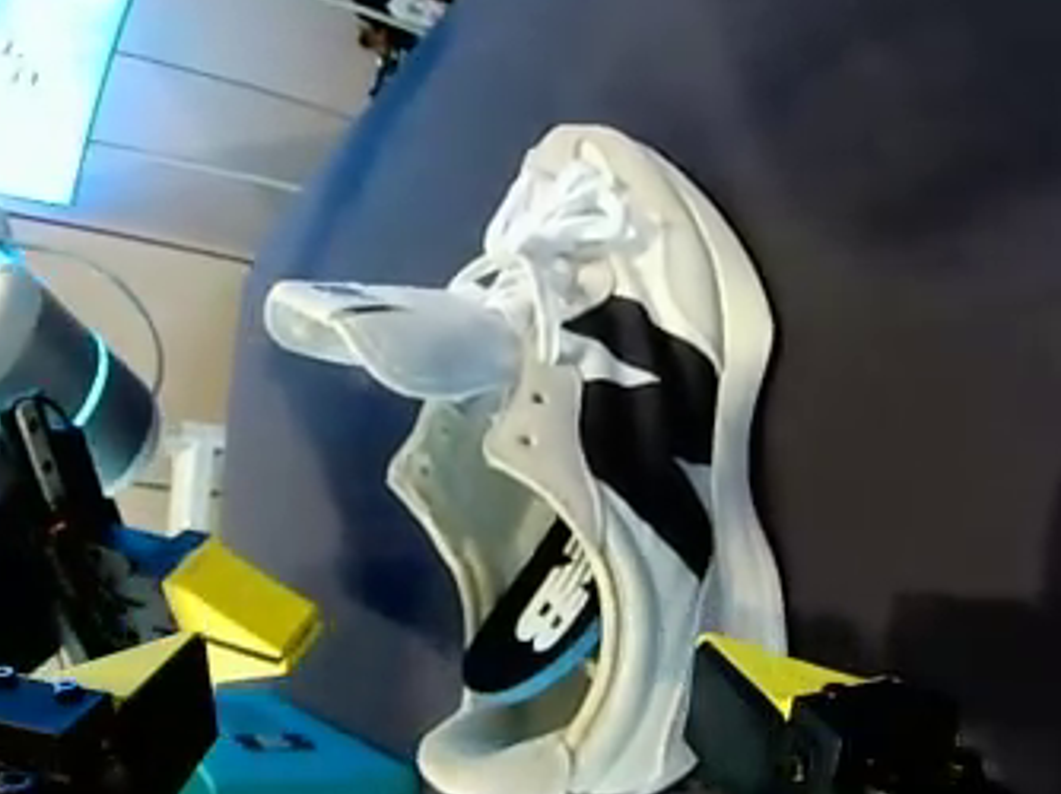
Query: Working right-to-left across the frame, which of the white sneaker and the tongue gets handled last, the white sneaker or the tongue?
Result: The tongue.
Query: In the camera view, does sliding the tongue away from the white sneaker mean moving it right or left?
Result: Left.
